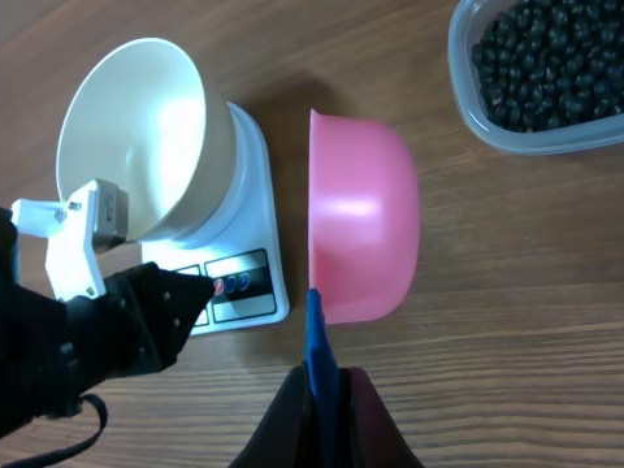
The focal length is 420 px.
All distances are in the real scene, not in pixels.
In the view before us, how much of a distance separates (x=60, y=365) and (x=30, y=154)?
46.5 cm

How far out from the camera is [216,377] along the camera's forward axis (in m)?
0.392

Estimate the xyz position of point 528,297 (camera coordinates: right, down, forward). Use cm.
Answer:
(14.7, 4.3, 27.9)

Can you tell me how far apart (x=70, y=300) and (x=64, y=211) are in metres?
0.058

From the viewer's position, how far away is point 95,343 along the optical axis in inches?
9.92

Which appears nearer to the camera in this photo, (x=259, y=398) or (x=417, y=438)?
(x=417, y=438)

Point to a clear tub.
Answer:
(479, 111)

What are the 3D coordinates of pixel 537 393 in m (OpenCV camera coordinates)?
(0.149, 0.105, 0.269)

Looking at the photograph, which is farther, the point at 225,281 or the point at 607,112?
the point at 225,281

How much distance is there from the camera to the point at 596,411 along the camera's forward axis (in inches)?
9.96

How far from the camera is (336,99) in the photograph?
36.9cm

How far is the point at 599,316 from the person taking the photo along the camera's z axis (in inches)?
10.16

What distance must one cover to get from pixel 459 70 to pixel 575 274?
0.152 metres

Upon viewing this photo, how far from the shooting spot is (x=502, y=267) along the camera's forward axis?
289mm

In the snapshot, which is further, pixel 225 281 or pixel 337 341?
pixel 225 281

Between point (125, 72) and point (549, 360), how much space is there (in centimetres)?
39.9

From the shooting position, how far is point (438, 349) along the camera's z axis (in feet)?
0.992

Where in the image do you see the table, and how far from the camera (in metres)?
(505,324), 0.284 metres

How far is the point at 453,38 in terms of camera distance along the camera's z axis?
0.828ft
